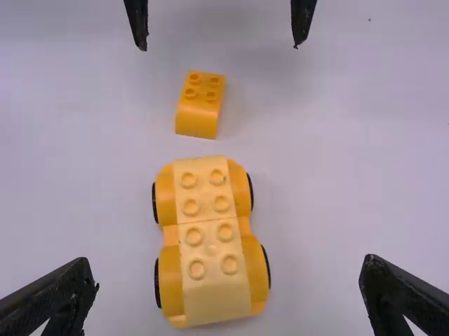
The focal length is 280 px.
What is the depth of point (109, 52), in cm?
26.3
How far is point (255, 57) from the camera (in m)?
0.27
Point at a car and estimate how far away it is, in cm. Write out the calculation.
Position in the image: (210, 241)
Edge pixels: (199, 157), (218, 321)
Size in pixels = sqrt((218 - 199)^2 + (321 - 157)^2) = 165 px
Physical size: about 9.0 cm
Depth = focal length * physical size / size in pixels = 280 * 9.0 / 165 = 15.3 cm
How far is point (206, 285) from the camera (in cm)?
13.5
